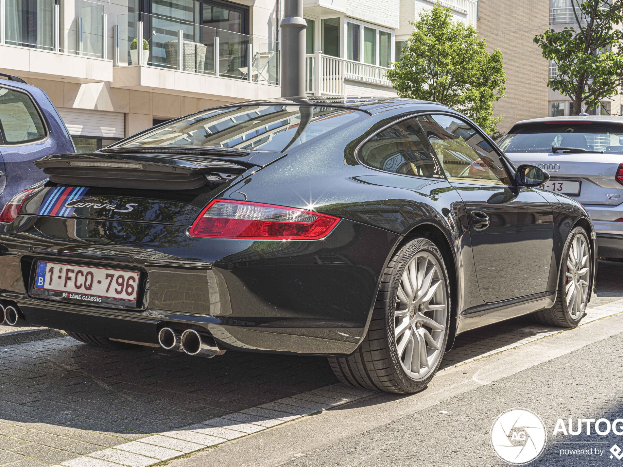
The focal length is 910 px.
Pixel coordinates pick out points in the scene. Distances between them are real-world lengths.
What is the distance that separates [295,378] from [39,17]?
1529 centimetres

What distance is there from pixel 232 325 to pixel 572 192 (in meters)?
5.61

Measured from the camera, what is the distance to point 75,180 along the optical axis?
167 inches

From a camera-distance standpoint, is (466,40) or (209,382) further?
(466,40)

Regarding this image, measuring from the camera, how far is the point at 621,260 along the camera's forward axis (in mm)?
8988

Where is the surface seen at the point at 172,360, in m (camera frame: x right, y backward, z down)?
(-0.81, -5.26, 0.74)

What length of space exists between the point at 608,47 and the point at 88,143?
1123 inches

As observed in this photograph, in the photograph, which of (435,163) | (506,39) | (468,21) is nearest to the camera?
(435,163)

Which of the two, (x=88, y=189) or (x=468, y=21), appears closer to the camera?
(x=88, y=189)

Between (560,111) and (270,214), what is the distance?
1998 inches

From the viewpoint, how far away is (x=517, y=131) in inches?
367

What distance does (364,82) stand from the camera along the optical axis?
3013 cm

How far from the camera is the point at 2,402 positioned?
13.8 feet

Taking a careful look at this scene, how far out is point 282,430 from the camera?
391 cm

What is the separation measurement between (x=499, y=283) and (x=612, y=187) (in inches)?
145

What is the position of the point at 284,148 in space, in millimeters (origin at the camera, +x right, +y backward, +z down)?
(-129, -4256, -401)

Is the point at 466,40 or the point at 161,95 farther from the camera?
the point at 466,40

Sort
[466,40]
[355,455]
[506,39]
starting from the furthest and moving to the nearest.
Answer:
1. [506,39]
2. [466,40]
3. [355,455]

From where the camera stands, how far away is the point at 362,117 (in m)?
4.71

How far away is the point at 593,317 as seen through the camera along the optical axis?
23.6 ft

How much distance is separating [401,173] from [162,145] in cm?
122

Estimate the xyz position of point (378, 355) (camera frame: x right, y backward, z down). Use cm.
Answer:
(31, -423, 57)

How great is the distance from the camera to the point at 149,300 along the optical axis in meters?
3.87
